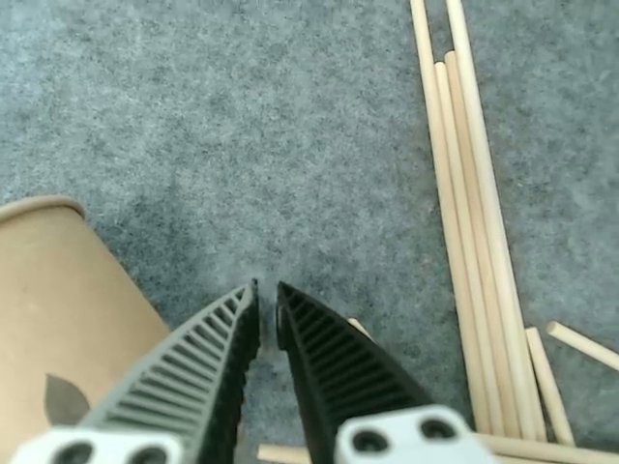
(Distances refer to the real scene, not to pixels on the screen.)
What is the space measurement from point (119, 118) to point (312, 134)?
78 millimetres

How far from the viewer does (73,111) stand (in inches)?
6.90

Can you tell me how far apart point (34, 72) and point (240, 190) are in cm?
9.7

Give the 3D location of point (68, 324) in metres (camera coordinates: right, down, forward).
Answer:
(-0.057, 0.022, 0.104)

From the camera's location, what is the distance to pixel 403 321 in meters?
0.170

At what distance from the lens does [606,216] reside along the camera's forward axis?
0.601ft

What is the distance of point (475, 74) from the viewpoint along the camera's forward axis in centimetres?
19.0

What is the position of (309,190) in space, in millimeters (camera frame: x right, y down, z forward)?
(1, -17, 176)

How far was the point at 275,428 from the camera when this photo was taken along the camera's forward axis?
0.529ft

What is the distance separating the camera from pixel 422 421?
76 mm

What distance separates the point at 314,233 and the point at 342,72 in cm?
7.1

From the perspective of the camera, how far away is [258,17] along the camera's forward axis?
18.7 centimetres

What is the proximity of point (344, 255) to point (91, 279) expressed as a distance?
0.092m

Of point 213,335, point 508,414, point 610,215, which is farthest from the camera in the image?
point 610,215

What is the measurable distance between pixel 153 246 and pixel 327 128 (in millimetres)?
84

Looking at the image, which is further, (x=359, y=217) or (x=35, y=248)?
(x=359, y=217)

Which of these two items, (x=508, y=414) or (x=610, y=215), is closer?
(x=508, y=414)

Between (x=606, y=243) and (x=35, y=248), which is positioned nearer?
(x=35, y=248)

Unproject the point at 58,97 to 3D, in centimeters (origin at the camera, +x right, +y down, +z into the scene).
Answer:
(-10.0, -5.4, 17.6)

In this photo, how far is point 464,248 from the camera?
172 millimetres

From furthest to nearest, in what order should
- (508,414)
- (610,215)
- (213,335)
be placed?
(610,215)
(508,414)
(213,335)

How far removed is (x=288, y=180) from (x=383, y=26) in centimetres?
8.1

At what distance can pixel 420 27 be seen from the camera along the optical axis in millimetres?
189
